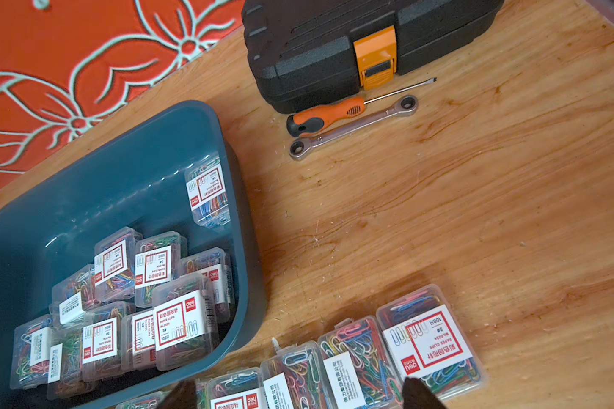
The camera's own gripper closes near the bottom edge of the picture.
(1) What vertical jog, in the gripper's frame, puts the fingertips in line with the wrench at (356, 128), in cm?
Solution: 4.6 cm up
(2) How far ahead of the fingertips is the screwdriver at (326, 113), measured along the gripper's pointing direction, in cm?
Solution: around 25.6 cm
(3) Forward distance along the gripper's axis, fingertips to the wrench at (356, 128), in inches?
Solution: around 9.9 in
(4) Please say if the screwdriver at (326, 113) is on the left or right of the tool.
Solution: right
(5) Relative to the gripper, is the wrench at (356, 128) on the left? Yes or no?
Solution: no
